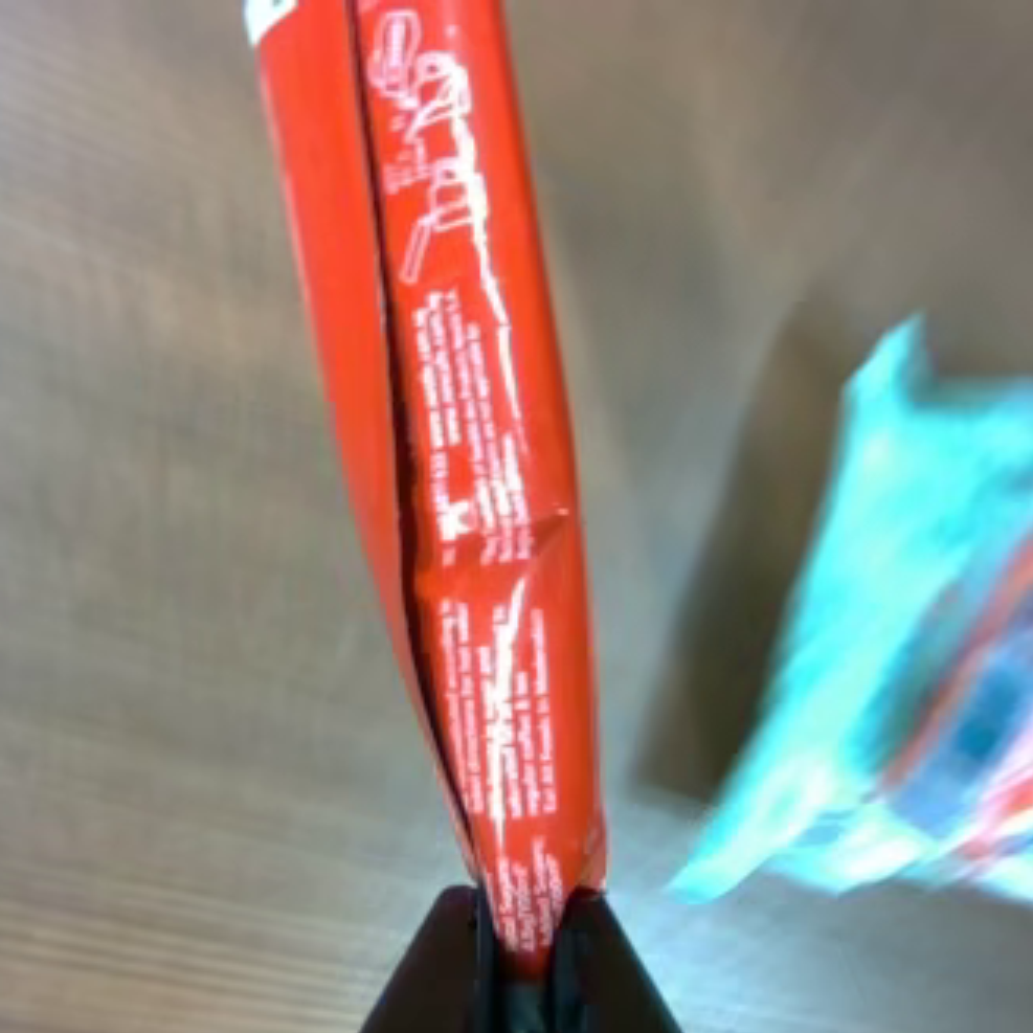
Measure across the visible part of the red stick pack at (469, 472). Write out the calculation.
True size ~ 1.8 cm
Endpoints: (353, 497), (568, 452)
Apparent size = sqrt((568 - 353)**2 + (497 - 452)**2) = 220 px
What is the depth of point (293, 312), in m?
0.20
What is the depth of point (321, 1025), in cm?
25.0
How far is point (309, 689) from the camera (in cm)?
22.2
